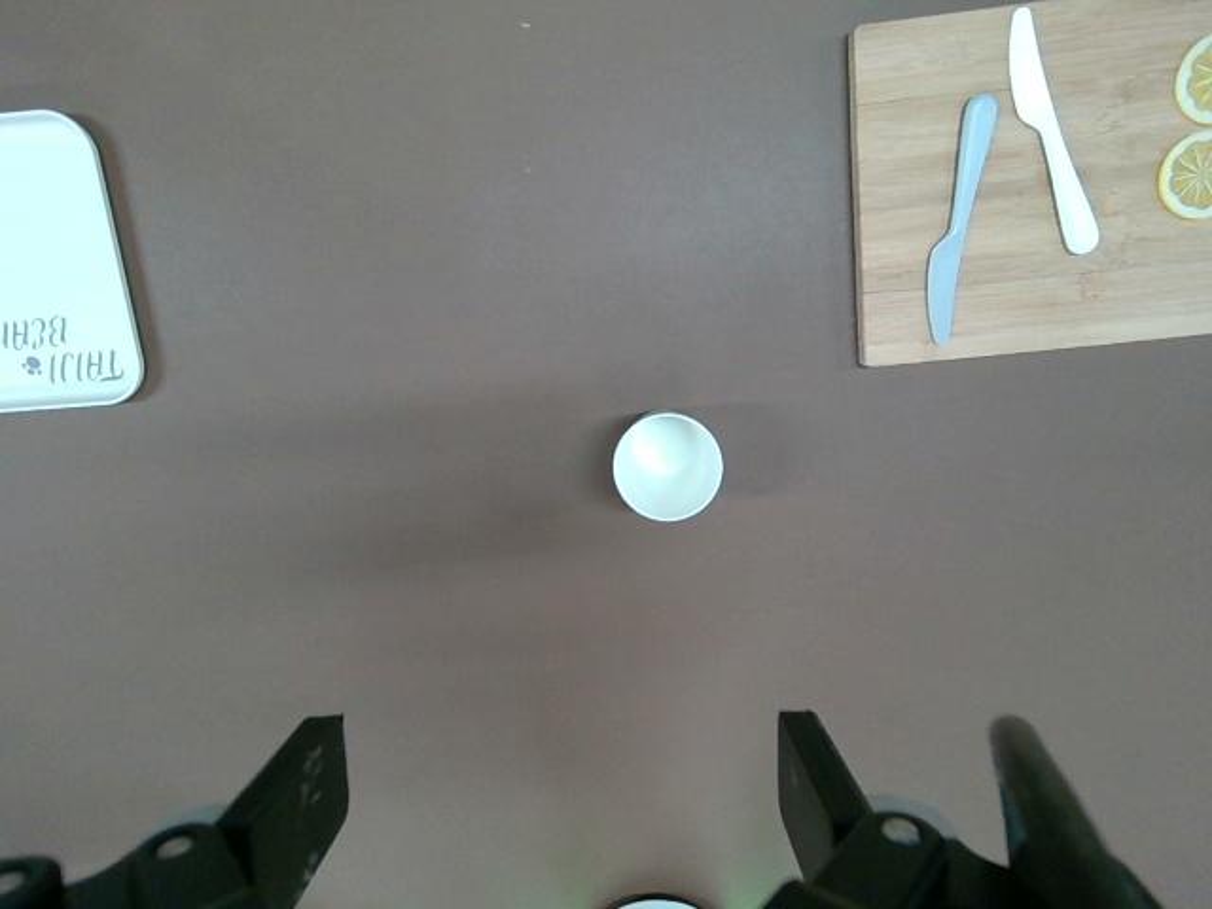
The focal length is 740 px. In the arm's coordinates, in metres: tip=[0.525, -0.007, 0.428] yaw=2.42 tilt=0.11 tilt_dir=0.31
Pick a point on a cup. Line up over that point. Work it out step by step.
Cup: at (667, 459)
Going straight down, the gripper lands at: (622, 417)
Gap right in the image ~ 0.035 m
Gap up in the image ~ -0.026 m
Image right, in the arm's axes = (cos(yaw), sin(yaw)) = (cos(2.42), sin(2.42)) = (-0.751, 0.661)
Image up, in the arm's axes = (-sin(yaw), cos(yaw)) = (-0.661, -0.751)
Move = gap right * image right + gap up * image up = 0.035 * (-0.751, 0.661) + (-0.026) * (-0.661, -0.751) = (-0.009, 0.043) m
Target = tip + move = (0.525, -0.007) + (-0.009, 0.043) = (0.516, 0.036) m
Length of the move = sqrt((-0.009)**2 + 0.043**2) = 0.044 m
Already lined up (within 0.02 m)? 0.044 >= 0.02, so no
